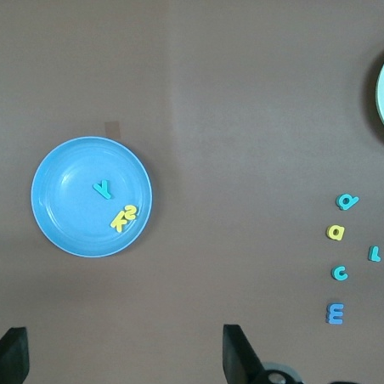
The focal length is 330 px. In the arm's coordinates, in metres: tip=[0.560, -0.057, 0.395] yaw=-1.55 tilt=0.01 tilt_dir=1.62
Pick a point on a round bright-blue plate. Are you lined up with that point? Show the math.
Round bright-blue plate: pixel (68, 221)
Spot straight below the gripper: (144, 225)
Offset right in the picture: about -0.129 m
Offset up in the picture: about 0.006 m
Picture right, in the arm's axes = (cos(yaw), sin(yaw)) = (cos(-1.55), sin(-1.55)) = (0.021, -1.000)
Picture up, in the arm's axes = (-sin(yaw), cos(yaw)) = (1.000, 0.021)
Move = offset right * picture right + offset up * picture up = -0.129 * (0.021, -1.000) + 0.006 * (1.000, 0.021) = (0.003, 0.129) m
New position = tip + move = (0.560, -0.057) + (0.003, 0.129) = (0.563, 0.072) m
Length of the move = sqrt(0.003^2 + 0.129^2) = 0.129 m
Lined up (within 0.02 m)? 0.129 >= 0.02, so no
